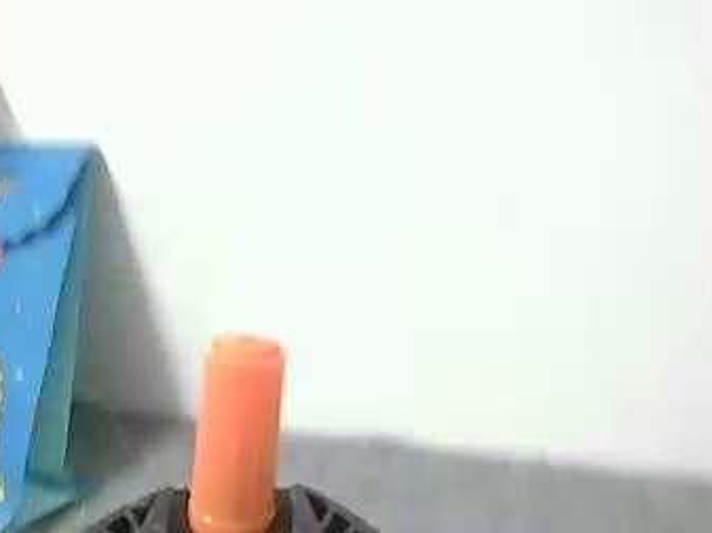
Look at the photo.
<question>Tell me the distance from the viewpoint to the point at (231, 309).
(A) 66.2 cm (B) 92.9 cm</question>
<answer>(A) 66.2 cm</answer>
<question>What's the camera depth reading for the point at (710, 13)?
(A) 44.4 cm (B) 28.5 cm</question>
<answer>(A) 44.4 cm</answer>
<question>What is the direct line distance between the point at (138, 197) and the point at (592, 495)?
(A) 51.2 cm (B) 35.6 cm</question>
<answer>(B) 35.6 cm</answer>
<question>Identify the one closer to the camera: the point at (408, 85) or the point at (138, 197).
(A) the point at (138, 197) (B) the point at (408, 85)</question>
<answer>(B) the point at (408, 85)</answer>
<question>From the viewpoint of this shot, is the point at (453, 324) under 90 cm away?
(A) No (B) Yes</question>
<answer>(B) Yes</answer>
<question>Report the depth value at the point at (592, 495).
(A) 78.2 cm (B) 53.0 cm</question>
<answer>(B) 53.0 cm</answer>
